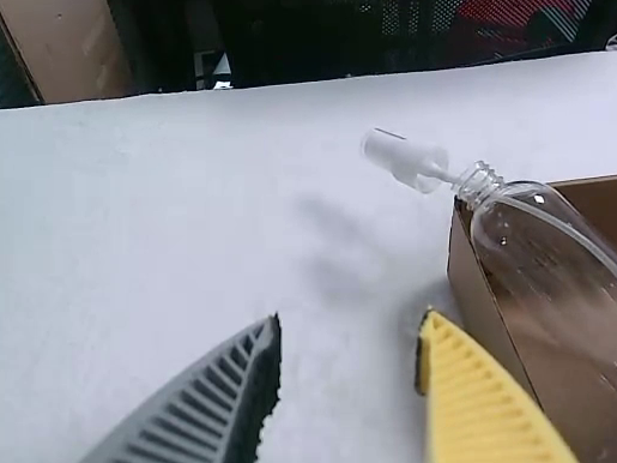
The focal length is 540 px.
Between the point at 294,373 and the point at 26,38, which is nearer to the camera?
the point at 294,373

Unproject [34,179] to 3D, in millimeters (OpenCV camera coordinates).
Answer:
(-199, -38, 398)

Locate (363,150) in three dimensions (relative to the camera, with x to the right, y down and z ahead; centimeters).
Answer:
(3.9, -5.7, 37.9)

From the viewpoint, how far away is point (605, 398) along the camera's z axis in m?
0.229

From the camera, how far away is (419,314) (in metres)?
0.269

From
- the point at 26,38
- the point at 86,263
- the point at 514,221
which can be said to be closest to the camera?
the point at 514,221

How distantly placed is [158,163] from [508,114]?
26.3cm

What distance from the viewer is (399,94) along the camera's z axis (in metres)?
0.443

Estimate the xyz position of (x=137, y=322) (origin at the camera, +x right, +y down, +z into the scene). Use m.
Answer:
(-0.089, 0.047, 0.285)

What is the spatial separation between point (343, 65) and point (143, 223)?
1.454ft

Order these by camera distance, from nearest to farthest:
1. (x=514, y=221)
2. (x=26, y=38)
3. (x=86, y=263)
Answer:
1. (x=514, y=221)
2. (x=86, y=263)
3. (x=26, y=38)

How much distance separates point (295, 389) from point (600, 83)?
346mm

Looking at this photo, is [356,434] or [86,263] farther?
[86,263]

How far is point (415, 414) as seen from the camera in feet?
0.752

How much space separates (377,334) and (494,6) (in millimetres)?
531

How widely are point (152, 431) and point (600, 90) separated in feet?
1.410

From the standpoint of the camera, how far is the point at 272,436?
229 mm

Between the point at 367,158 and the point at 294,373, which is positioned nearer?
the point at 294,373

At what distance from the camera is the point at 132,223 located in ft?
1.143

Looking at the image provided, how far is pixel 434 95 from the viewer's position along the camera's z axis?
435mm

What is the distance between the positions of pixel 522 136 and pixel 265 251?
20.2cm

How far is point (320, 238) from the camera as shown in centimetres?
32.0

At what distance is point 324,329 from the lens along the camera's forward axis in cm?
26.9
